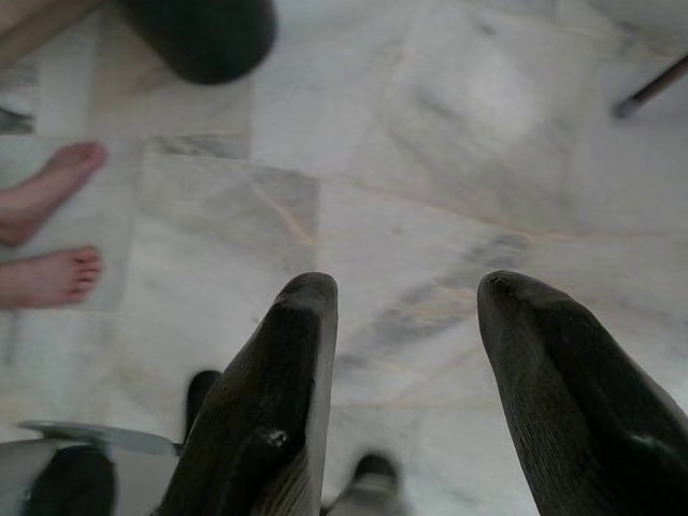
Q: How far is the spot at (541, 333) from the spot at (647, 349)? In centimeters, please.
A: Approx. 69.4 cm
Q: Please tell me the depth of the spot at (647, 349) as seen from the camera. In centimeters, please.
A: Approx. 61.8 cm
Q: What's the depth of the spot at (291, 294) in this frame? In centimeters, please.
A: Approx. 8.0 cm
